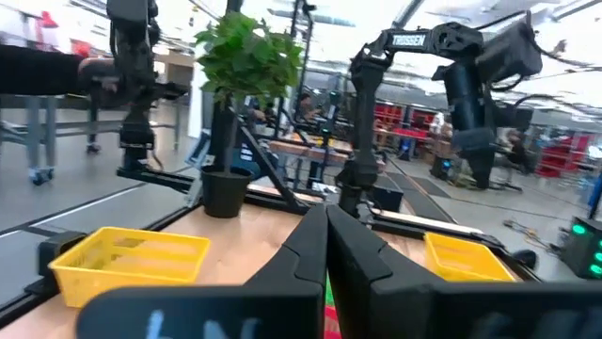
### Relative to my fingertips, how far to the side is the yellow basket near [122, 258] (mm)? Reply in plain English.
The left/right gap between the gripper fingers and the yellow basket near [122, 258] measures 267 mm to the left.

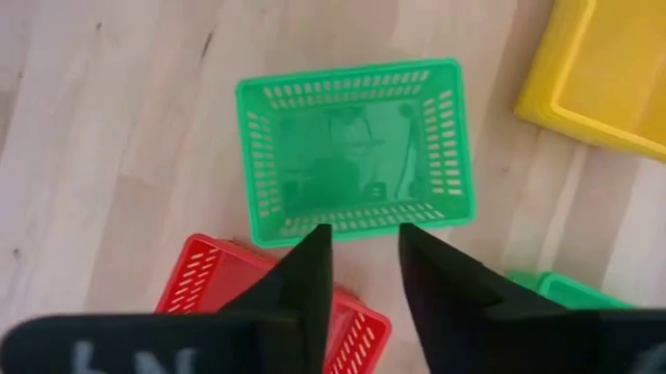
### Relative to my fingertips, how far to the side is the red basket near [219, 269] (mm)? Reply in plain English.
The left/right gap between the gripper fingers and the red basket near [219, 269] measures 102 mm to the left.

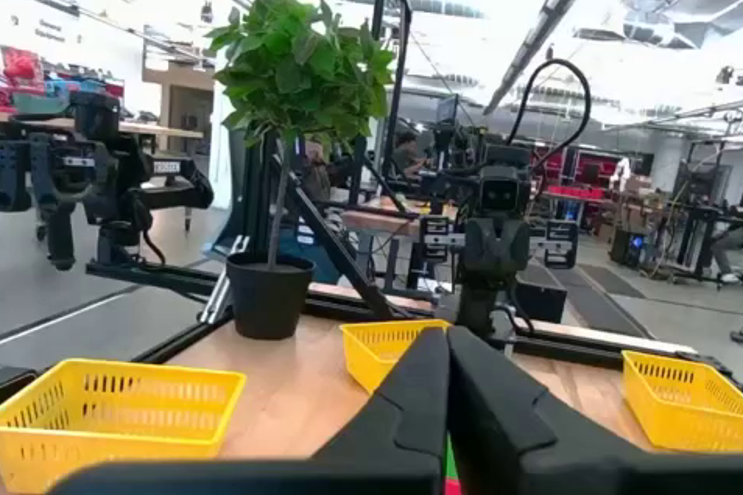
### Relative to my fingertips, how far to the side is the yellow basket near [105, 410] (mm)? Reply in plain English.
The left/right gap between the gripper fingers and the yellow basket near [105, 410] measures 269 mm to the left.

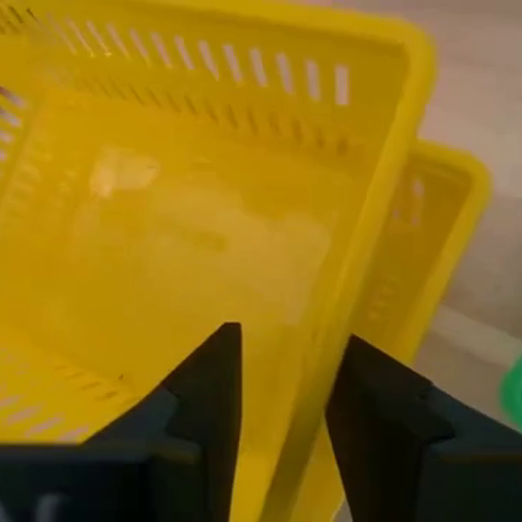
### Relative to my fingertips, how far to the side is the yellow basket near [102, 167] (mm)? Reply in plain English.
The left/right gap between the gripper fingers and the yellow basket near [102, 167] measures 60 mm to the left.

